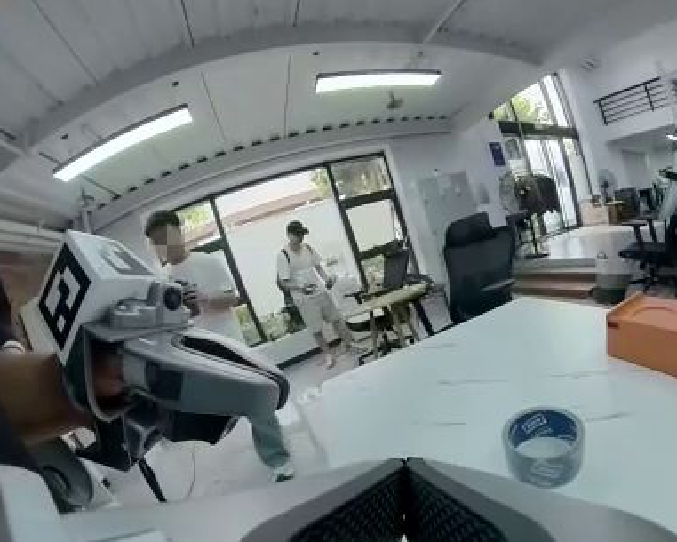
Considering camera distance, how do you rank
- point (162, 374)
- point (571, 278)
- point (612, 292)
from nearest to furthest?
point (162, 374) → point (612, 292) → point (571, 278)

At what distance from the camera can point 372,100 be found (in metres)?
3.215

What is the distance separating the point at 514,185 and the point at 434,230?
75.23 inches

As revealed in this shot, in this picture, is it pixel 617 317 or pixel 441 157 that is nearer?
pixel 617 317

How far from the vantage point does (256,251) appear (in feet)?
13.007

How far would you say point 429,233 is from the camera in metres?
3.727

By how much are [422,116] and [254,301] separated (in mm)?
3714

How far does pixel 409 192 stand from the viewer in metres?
3.910

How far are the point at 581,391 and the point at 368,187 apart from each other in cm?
416.8

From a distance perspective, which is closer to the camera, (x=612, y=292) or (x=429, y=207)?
(x=612, y=292)

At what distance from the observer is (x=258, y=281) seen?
3.967 meters

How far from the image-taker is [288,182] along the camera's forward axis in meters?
4.011

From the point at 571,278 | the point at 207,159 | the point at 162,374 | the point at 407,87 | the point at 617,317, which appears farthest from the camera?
the point at 207,159

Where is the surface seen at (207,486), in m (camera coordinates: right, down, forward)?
(-1.056, 1.460, 1.549)

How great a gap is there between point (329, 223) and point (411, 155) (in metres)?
1.600

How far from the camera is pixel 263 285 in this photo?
397.6 cm

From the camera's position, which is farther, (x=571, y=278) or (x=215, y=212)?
(x=215, y=212)

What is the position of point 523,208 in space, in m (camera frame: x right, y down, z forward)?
(3.079, -1.224, 3.980)

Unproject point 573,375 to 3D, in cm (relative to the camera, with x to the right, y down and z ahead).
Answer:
(37.1, 15.6, 30.1)

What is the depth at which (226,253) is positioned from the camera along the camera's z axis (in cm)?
388.4

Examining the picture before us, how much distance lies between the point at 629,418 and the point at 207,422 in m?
0.458

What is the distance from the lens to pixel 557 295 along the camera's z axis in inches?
96.09

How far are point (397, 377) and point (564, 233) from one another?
5716 millimetres
